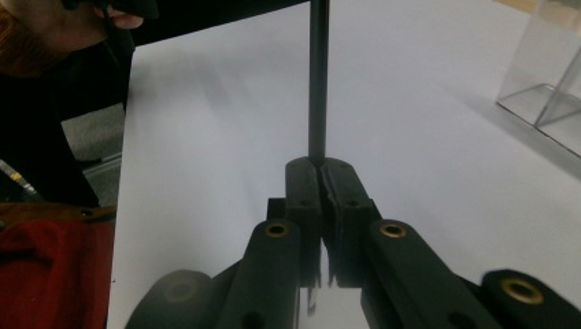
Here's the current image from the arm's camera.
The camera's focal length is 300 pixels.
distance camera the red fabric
About 25.0 centimetres from the camera.
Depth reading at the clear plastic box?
It's roughly 22.1 centimetres from the lens.
